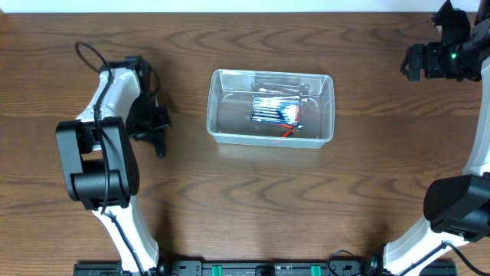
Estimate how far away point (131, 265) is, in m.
0.648
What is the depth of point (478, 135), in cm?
47.5
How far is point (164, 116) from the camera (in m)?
0.835
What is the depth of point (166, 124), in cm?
82.1
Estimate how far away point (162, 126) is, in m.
0.819
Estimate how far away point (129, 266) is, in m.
0.649
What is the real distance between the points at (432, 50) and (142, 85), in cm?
55.3
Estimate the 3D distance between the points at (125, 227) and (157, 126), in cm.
29.9
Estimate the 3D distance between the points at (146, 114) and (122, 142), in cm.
27.9
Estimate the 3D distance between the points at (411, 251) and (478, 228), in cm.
13.5
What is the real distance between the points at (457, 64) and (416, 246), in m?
0.316
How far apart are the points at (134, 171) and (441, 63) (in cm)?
57.1
